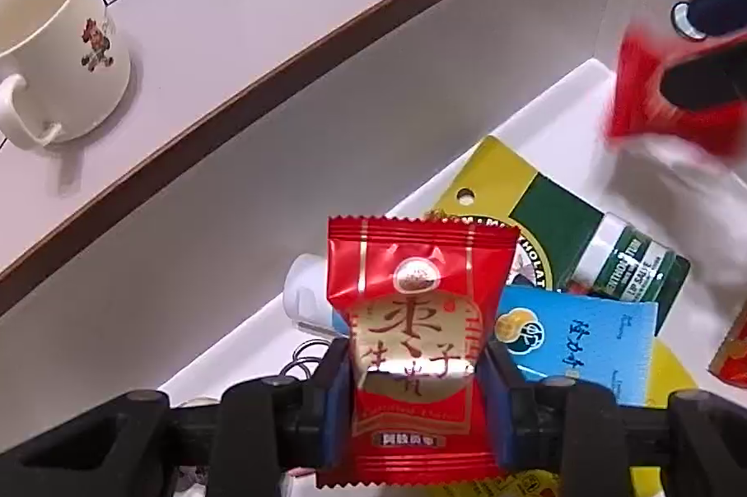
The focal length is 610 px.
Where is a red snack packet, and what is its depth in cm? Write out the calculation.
Location: (416, 289)
Opposite edges: (414, 483), (423, 221)
Span in pixels = sqrt((423 - 414)^2 + (483 - 221)^2) = 262 px
Actual span ≈ 6.7 cm
Distance from the camera = focal length * actual span / span in pixels = 610 * 6.7 / 262 = 15.6 cm
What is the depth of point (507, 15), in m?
0.22
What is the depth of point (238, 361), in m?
0.24
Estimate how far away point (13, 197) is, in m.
0.30
